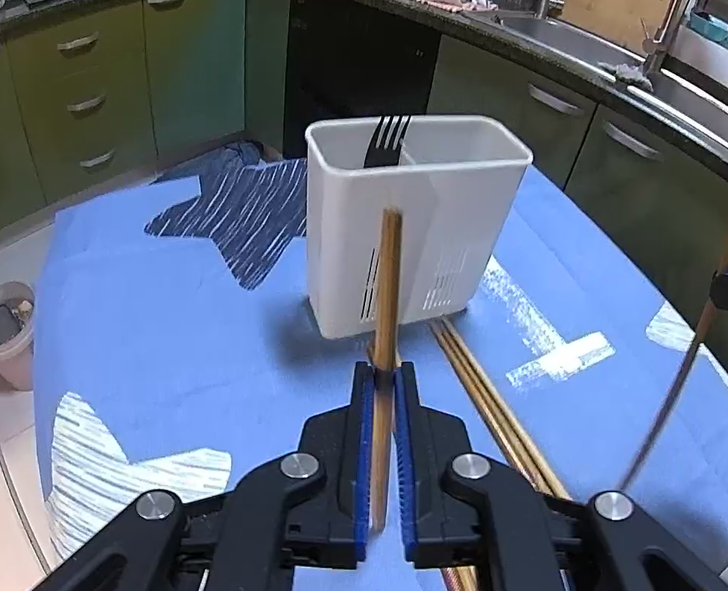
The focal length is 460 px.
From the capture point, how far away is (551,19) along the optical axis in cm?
108.3

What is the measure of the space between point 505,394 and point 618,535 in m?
0.294

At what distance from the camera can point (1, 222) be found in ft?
4.070

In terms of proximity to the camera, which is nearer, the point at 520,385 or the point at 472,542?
the point at 472,542

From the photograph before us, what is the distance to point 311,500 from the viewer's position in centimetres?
7.7

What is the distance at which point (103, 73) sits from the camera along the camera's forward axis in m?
1.194

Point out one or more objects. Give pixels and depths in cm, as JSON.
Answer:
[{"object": "tablecloth", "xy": [177, 374], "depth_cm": 32.3}, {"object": "white caddy", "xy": [423, 254], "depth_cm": 31.4}]

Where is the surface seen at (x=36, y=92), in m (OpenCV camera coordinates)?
(-1.038, -0.610, 1.061)

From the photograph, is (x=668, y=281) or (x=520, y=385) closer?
(x=520, y=385)

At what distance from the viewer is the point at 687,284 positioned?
75.1 cm

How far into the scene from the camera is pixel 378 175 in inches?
9.70

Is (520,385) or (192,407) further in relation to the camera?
(520,385)

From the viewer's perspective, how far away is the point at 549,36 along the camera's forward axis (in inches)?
35.54

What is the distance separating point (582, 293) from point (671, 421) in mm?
161

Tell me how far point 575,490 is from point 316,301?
0.241 m

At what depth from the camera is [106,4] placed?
103.5cm

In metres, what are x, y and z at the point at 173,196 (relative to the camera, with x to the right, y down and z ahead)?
(-0.209, -0.106, 0.464)

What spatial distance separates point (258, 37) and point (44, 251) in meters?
1.077
